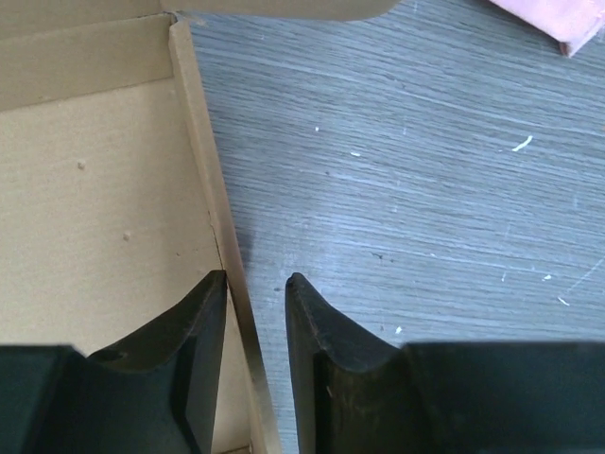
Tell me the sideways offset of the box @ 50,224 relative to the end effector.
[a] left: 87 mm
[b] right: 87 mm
[a] left: 87 mm
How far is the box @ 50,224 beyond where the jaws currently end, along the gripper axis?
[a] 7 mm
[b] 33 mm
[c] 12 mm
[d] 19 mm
[b] 33 mm
